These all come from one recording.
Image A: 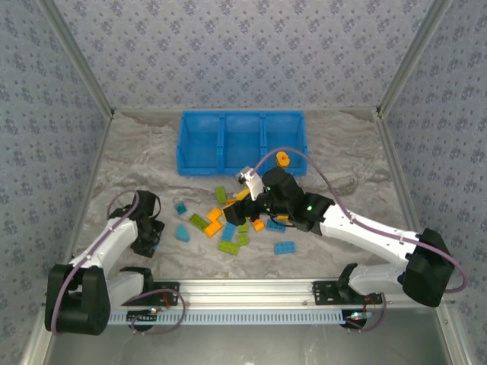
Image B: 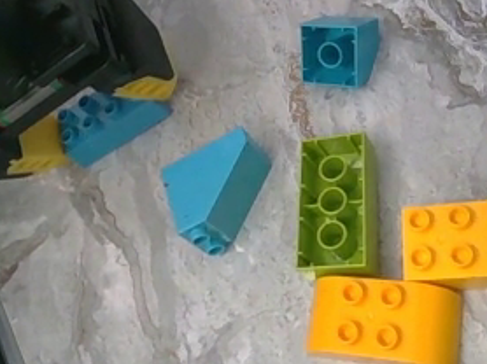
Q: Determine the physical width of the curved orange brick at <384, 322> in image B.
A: The estimated width of the curved orange brick at <384, 322> in image B is 3.1 cm.
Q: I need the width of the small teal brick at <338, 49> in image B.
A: To fit around the small teal brick at <338, 49> in image B, the fingers should spread 4.0 cm.
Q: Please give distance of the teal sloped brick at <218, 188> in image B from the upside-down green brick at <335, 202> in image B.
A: Measured point to point, the teal sloped brick at <218, 188> in image B and the upside-down green brick at <335, 202> in image B are 5.5 cm apart.
